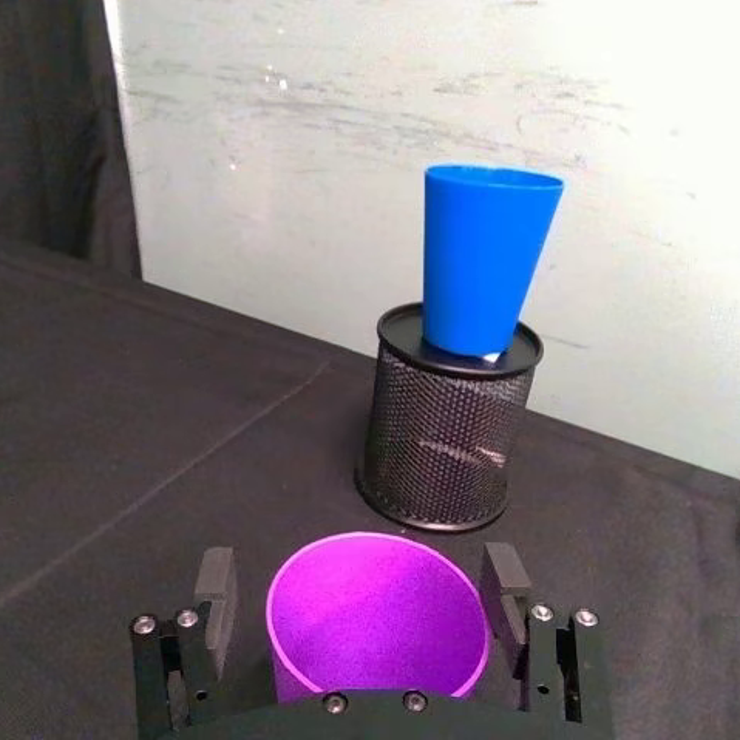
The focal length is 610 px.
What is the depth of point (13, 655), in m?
0.238
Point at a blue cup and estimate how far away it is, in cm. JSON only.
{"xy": [487, 254], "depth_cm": 26.5}
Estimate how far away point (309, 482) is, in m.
0.351
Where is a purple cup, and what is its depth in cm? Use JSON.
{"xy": [379, 632], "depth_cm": 21.3}
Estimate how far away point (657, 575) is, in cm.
30.3
